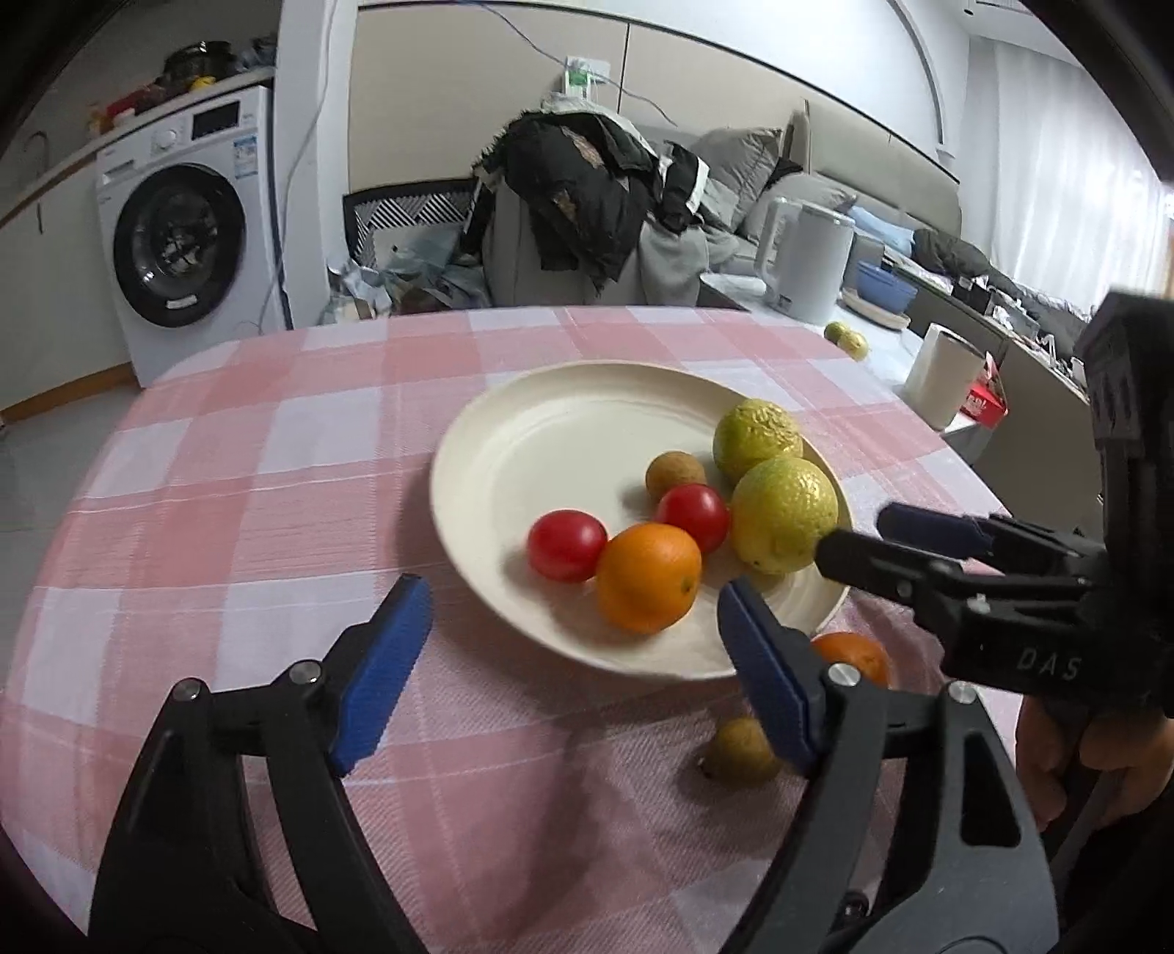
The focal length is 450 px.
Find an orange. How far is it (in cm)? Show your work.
Position in the image: (650, 568)
Opposite edges: (628, 630), (667, 524)
Size in the image = √((667 - 628)² + (630 - 524)²) = 113 px
True size ≈ 4.7 cm
Distance from the camera = focal length × true size / size in the image = 450 × 4.7 / 113 = 18.7 cm
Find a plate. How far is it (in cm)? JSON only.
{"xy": [569, 435], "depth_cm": 29.4}
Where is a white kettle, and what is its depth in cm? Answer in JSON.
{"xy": [805, 276], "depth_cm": 85.2}
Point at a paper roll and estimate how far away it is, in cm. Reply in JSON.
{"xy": [947, 362], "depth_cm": 55.9}
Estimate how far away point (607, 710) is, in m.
0.168
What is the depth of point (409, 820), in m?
0.120
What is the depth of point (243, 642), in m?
0.161
